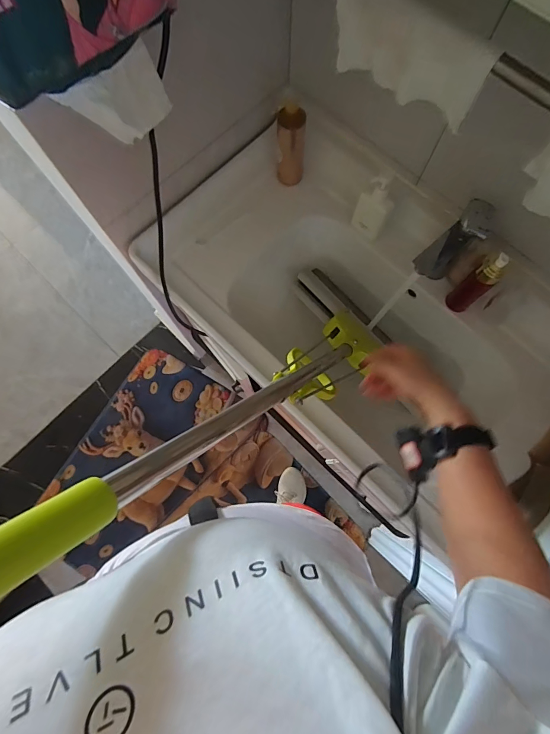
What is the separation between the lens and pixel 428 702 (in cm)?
16.1

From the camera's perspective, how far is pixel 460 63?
401 mm

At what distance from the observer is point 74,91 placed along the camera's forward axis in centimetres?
37.8

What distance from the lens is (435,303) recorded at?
754mm

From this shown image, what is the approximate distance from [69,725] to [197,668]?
0.207 ft

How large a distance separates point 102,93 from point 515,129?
587mm

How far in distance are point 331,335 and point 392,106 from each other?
1.373 ft

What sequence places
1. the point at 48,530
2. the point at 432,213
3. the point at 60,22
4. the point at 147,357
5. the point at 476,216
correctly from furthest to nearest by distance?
the point at 147,357
the point at 432,213
the point at 476,216
the point at 60,22
the point at 48,530

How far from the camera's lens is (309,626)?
0.584 ft

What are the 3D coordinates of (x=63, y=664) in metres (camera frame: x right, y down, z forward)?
(-0.114, 0.160, 0.200)

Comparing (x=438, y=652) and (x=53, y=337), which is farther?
(x=53, y=337)

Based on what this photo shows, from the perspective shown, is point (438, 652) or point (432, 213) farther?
point (432, 213)

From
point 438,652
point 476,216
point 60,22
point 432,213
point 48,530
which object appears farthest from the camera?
point 432,213

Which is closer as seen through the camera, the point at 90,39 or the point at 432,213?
the point at 90,39

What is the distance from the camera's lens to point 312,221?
808 millimetres

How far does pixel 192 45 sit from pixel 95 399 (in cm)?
128.6

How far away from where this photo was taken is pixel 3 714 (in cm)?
18.7

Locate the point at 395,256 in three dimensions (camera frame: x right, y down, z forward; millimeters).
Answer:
(252, -231, 776)

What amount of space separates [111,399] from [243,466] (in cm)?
60.2

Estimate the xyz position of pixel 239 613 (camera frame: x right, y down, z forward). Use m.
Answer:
(-0.019, 0.131, 0.198)

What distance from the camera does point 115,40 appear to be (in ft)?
1.180

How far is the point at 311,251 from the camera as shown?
2.673ft

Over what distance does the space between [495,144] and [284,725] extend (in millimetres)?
766
